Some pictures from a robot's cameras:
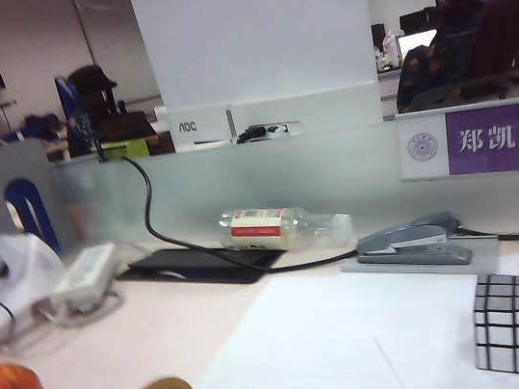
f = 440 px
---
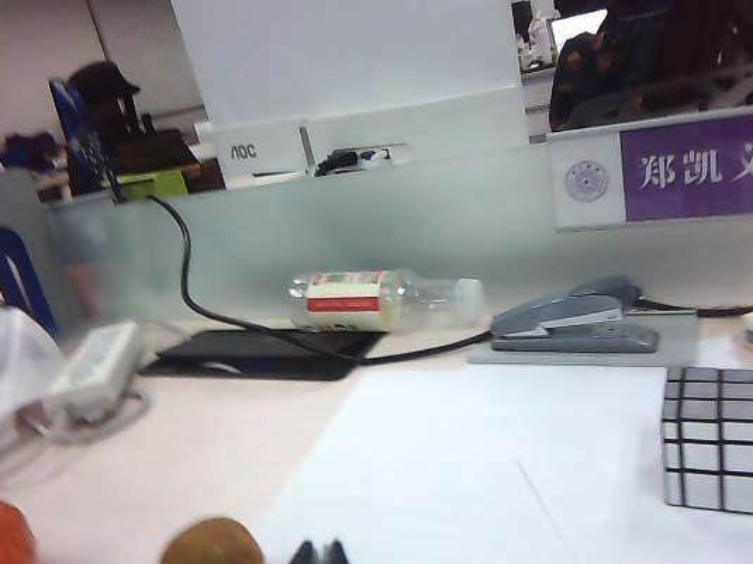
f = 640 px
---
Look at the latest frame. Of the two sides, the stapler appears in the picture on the right.
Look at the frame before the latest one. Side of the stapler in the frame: right.
